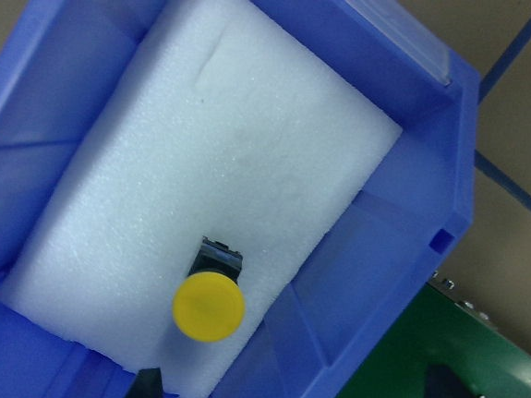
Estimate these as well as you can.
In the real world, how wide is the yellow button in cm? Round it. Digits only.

4

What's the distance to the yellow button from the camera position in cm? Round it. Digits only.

22

